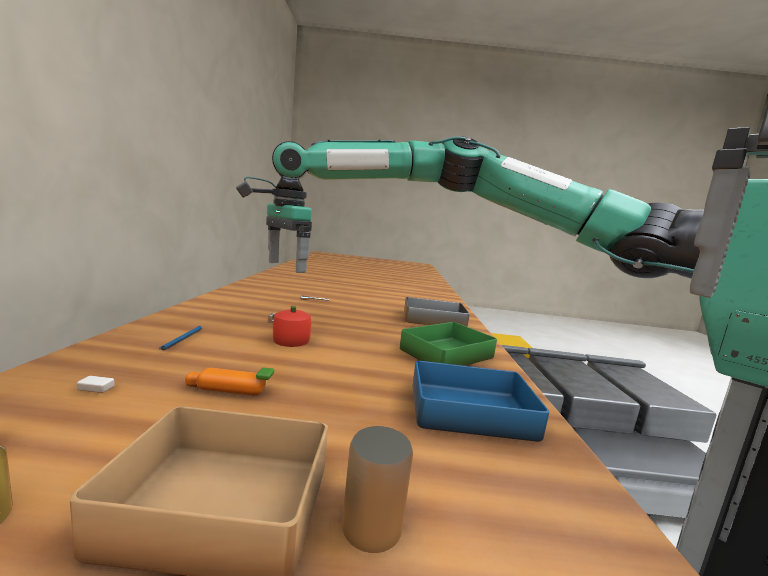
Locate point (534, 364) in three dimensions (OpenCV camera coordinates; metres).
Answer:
(0.997, 0.507, 2.296)

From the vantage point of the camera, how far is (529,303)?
547.7 centimetres

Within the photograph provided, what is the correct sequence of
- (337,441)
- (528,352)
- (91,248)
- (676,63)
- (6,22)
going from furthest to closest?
(676,63), (528,352), (91,248), (6,22), (337,441)

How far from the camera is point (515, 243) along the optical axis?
530.5 centimetres

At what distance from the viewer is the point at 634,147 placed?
4997 millimetres

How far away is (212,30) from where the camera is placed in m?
2.817

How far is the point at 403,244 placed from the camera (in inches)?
210.85

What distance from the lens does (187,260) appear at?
2830mm

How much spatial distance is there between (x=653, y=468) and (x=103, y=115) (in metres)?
3.291

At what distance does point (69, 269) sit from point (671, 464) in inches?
122.84

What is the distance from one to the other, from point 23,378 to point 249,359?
1.059 feet

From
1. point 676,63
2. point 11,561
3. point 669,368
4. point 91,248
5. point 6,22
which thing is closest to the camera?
point 11,561

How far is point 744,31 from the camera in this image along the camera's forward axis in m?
3.903

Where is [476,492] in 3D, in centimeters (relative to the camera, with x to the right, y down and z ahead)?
(10.7, 23.6, 40.0)

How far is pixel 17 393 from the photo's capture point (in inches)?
19.25

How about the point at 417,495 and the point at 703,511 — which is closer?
the point at 417,495

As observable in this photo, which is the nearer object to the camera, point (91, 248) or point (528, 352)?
point (91, 248)

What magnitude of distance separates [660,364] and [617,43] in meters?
3.990

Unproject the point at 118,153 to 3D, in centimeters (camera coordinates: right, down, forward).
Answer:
(-154.6, -78.3, 201.9)

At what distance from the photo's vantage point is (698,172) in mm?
5038

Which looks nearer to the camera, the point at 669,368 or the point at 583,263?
the point at 669,368

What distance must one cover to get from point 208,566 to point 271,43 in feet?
16.286

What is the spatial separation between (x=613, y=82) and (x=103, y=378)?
639.5cm
